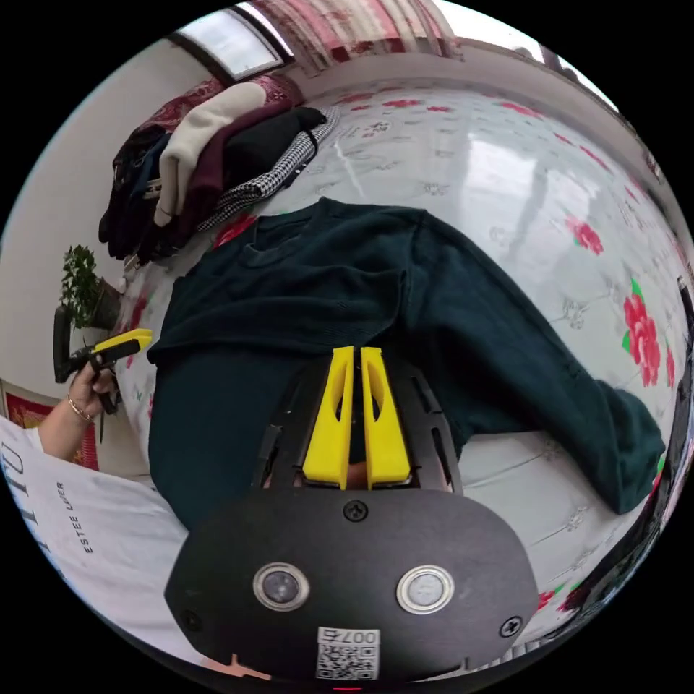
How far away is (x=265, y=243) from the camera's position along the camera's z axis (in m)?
0.256

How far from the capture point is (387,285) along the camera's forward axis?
162 mm

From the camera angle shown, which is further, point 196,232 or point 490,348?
point 196,232

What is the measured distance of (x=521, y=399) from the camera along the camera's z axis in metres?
0.113

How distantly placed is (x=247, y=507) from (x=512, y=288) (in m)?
0.223

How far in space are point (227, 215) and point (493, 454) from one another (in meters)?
0.578

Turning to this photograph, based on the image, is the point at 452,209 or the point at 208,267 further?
the point at 208,267

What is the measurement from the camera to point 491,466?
0.404 feet

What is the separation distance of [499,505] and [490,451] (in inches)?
2.06

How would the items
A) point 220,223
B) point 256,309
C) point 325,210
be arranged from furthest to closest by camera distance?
point 220,223 > point 325,210 > point 256,309

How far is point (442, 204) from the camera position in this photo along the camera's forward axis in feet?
0.626

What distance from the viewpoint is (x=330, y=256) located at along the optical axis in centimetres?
20.5

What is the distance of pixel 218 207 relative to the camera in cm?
31.4

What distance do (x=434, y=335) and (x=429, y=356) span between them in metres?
0.016

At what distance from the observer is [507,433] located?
0.410 ft

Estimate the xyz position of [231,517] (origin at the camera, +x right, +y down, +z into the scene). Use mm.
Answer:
(-33, 45, 40)

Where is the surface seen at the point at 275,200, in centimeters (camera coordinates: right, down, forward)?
(-13.7, -28.5, 29.9)

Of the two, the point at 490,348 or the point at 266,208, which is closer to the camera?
the point at 490,348

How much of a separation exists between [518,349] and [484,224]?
5.87 inches

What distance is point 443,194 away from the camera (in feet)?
0.636

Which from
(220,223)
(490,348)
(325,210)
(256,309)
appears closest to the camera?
(490,348)

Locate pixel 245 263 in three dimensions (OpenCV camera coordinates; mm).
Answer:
(-152, -133, 257)

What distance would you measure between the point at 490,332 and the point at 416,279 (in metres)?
0.075
